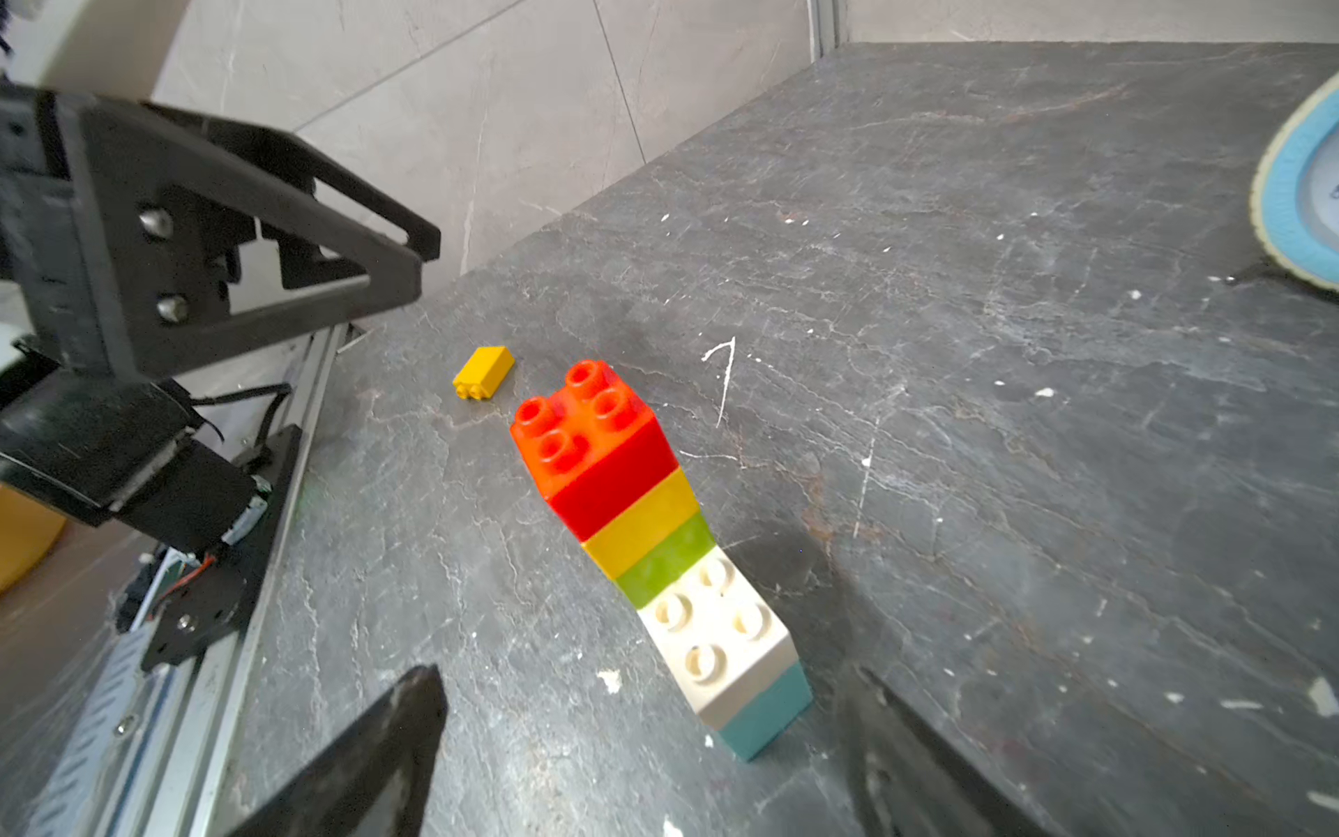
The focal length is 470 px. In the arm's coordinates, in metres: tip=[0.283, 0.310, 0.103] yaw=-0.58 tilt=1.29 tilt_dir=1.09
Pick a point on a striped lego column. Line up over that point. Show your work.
Striped lego column: at (597, 455)
Where the gripper would land: (735, 787)
Offset right in the image ≈ -0.005 m
Offset up in the image ≈ 0.041 m
Image right, in the arm's axes = (cos(yaw), sin(yaw)) = (cos(-0.58), sin(-0.58)) = (0.836, -0.548)
Image up, in the arm's axes = (-sin(yaw), cos(yaw)) = (0.548, 0.836)
Move = offset right × image right + offset up × image up = -0.005 × (0.836, -0.548) + 0.041 × (0.548, 0.836) = (0.018, 0.037) m
Target = tip + move = (0.283, 0.310) + (0.018, 0.037) = (0.301, 0.347) m
Distance to move = √(0.018² + 0.037²) = 0.041 m
Lined up before the move (within 0.02 m)? 0.041 ≥ 0.02, so no
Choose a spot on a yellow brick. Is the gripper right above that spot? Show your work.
Yellow brick: at (630, 536)
Where the gripper would land: (735, 787)
Offset right in the image ≈ -0.006 m
Offset up in the image ≈ 0.037 m
Image right, in the arm's axes = (cos(yaw), sin(yaw)) = (cos(-0.58), sin(-0.58)) = (0.836, -0.548)
Image up, in the arm's axes = (-sin(yaw), cos(yaw)) = (0.548, 0.836)
Move = offset right × image right + offset up × image up = -0.006 × (0.836, -0.548) + 0.037 × (0.548, 0.836) = (0.015, 0.034) m
Target = tip + move = (0.283, 0.310) + (0.015, 0.034) = (0.298, 0.344) m
Distance to move = √(0.015² + 0.034²) = 0.037 m
Lined up (within 0.02 m)? 0.037 ≥ 0.02, so no
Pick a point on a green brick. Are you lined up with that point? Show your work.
Green brick: at (690, 542)
Where the gripper would land: (735, 787)
Offset right in the image ≈ 0.006 m (measured in the arm's xy plane; from this camera angle, the point appears left of the landing spot)
Offset up in the image ≈ 0.043 m
Image right, in the arm's axes = (cos(yaw), sin(yaw)) = (cos(-0.58), sin(-0.58)) = (0.836, -0.548)
Image up, in the arm's axes = (-sin(yaw), cos(yaw)) = (0.548, 0.836)
Move = offset right × image right + offset up × image up = 0.006 × (0.836, -0.548) + 0.043 × (0.548, 0.836) = (0.029, 0.033) m
Target = tip + move = (0.283, 0.310) + (0.029, 0.033) = (0.312, 0.343) m
Distance to move = √(0.029² + 0.033²) = 0.044 m
Lined up (within 0.02 m)? 0.044 ≥ 0.02, so no
